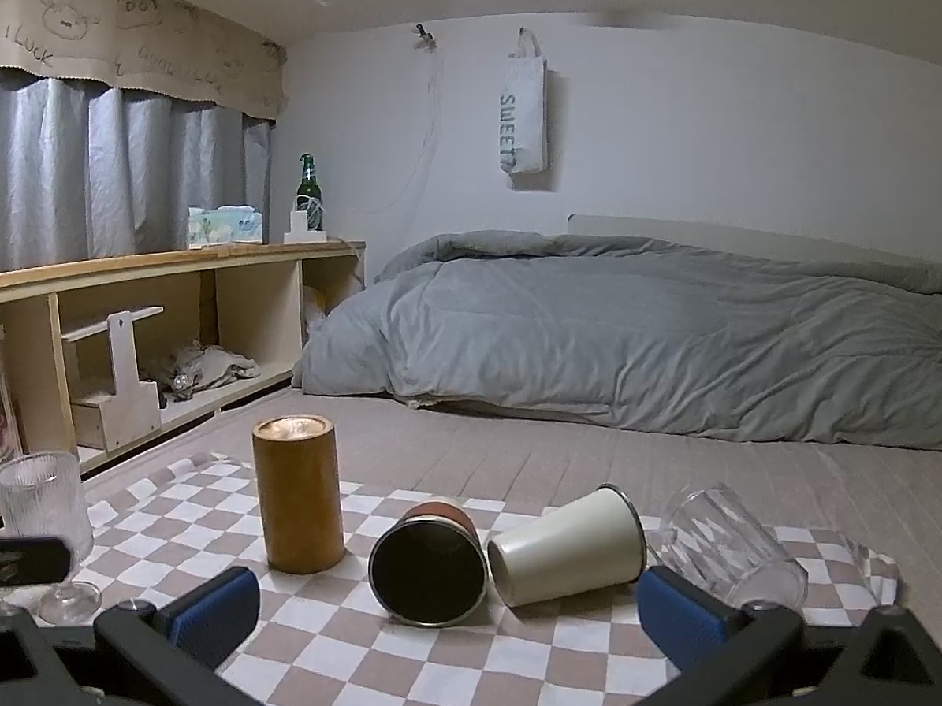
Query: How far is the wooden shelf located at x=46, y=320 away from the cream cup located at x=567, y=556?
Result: Approximately 28.8 inches
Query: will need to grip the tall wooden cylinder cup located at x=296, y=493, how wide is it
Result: Approximately 2.7 inches
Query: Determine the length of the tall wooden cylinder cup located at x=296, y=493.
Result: Approximately 5.3 inches
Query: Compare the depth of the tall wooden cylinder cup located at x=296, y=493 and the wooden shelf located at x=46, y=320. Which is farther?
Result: The wooden shelf
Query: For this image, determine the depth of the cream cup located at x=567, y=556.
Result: Approximately 16.6 inches
